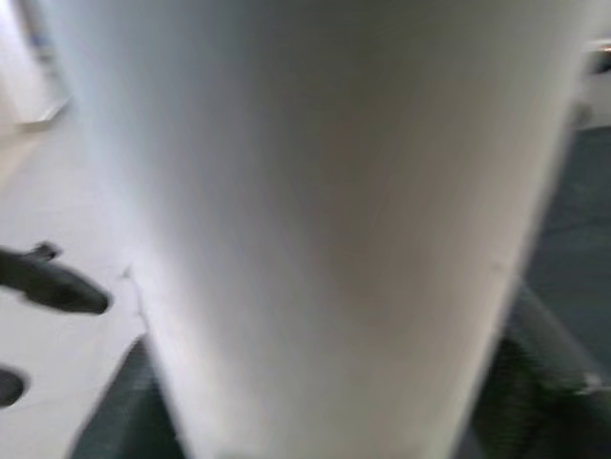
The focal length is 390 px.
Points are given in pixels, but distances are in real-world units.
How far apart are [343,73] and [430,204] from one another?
0.056ft

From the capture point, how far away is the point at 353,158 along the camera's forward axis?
41mm

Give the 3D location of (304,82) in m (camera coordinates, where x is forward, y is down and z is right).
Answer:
(0.038, -0.014, 0.000)

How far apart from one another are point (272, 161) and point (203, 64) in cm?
1.2

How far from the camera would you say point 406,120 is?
1.53 inches

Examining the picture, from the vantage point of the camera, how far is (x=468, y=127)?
0.039 meters

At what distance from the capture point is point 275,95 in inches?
1.53

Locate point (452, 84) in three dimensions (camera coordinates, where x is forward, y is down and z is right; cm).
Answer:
(3.7, -1.4, 1.4)

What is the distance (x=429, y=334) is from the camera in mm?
54

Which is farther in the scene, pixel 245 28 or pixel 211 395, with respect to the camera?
pixel 211 395

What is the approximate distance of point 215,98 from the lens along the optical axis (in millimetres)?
39

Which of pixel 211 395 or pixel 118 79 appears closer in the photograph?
pixel 118 79

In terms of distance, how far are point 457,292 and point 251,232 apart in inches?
1.11

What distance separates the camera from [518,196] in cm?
4.7

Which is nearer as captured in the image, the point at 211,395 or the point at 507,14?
the point at 507,14

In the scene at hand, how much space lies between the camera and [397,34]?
0.118ft

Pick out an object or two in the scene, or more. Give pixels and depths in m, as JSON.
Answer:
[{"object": "leg", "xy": [315, 219], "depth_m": 0.044}]
